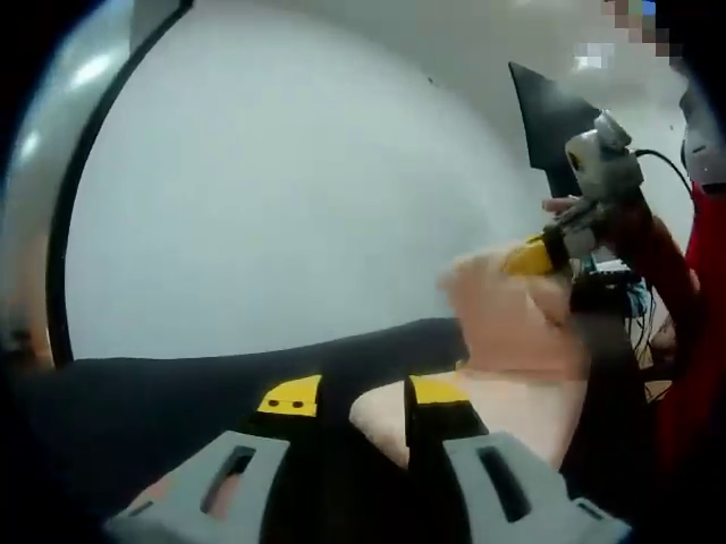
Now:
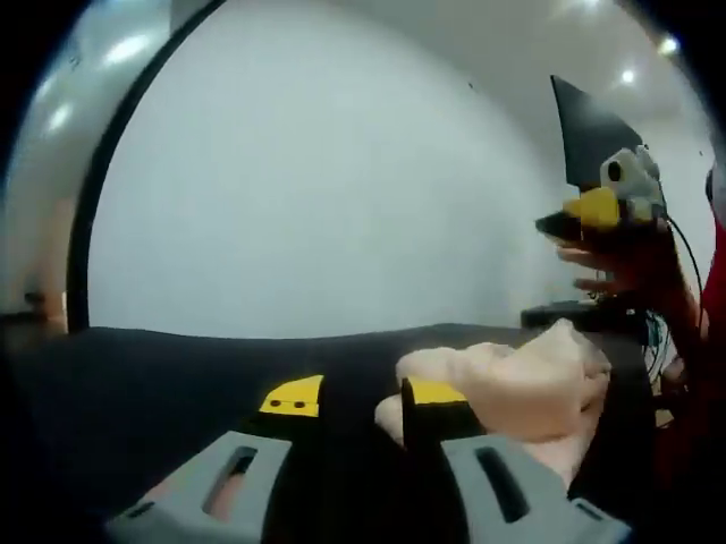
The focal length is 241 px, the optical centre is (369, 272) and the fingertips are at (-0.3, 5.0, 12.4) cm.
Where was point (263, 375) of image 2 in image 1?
[254, 386]
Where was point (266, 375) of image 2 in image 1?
[257, 385]
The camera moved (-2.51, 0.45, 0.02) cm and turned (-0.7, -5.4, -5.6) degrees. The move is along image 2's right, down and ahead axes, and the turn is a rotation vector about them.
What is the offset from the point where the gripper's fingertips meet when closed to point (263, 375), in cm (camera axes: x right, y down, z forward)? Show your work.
In image 1: (254, 386)
Lens distortion: too large to triangulate
Depth ≈ 28.4 cm
Right of the camera ≈ -14.4 cm
Down from the camera ≈ 14.1 cm
Offset = (right, down, depth) − fingertips = (-14.4, 14.1, 28.4) − (-0.3, 5.0, 12.4) = (-14.1, 9.1, 16.0) cm
Is that point where the fingertips would close? no
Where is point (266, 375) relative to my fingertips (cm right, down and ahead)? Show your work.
In image 1: (257, 385)
Lens distortion: too large to triangulate
Depth ≈ 28.4 cm
Right of the camera ≈ -14.1 cm
Down from the camera ≈ 14.1 cm
Offset = (right, down, depth) − fingertips = (-14.1, 14.1, 28.4) − (-0.3, 5.0, 12.4) = (-13.8, 9.1, 16.0) cm
Is that point where the fingertips would close? no
